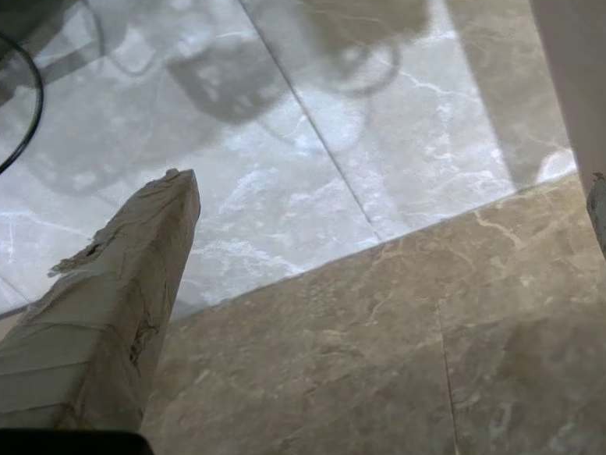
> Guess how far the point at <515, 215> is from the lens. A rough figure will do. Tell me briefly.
From where the picture was taken, the point at <515, 215> is about 0.59 m away.
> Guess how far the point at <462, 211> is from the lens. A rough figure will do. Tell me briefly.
From where the picture was taken, the point at <462, 211> is about 0.64 m away.
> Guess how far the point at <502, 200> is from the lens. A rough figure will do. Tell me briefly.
From where the picture was taken, the point at <502, 200> is about 0.62 m away.
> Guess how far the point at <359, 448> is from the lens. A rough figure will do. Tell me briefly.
From where the picture was taken, the point at <359, 448> is about 0.46 m away.
